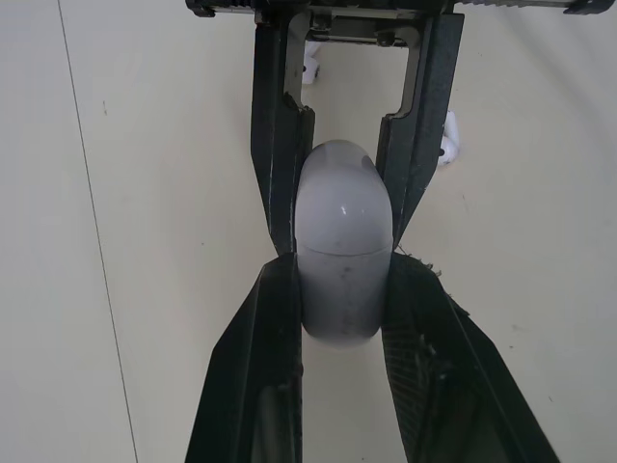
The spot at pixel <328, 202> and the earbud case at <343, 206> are 0.003 metres apart.
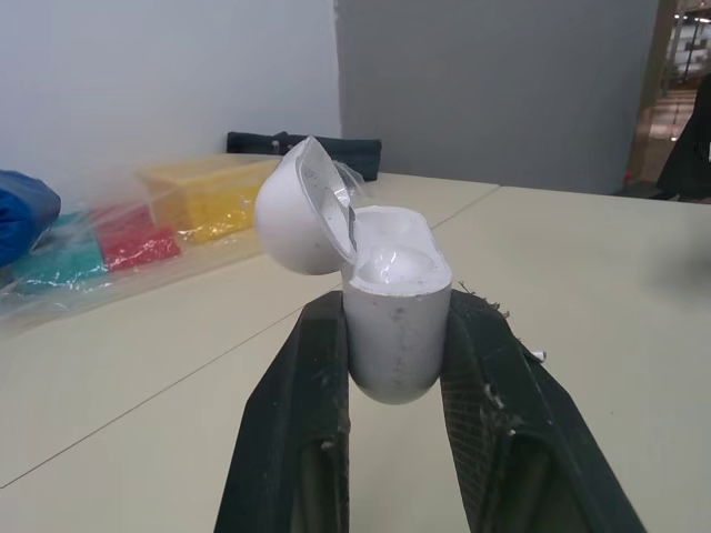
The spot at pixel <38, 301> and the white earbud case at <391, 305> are 0.403 metres apart.
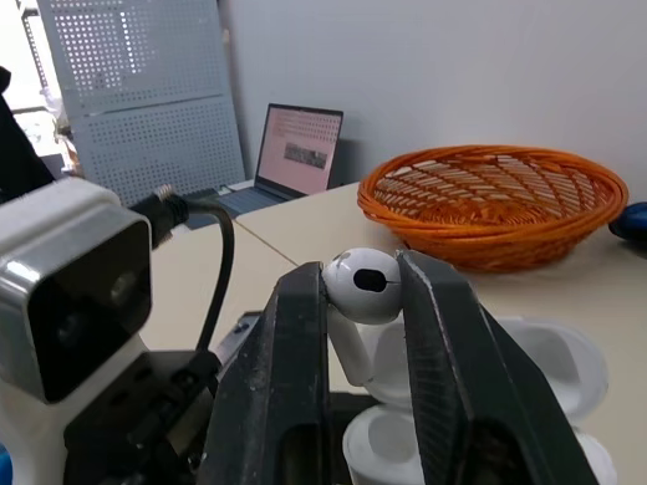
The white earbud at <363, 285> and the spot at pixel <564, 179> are 0.599 metres apart.
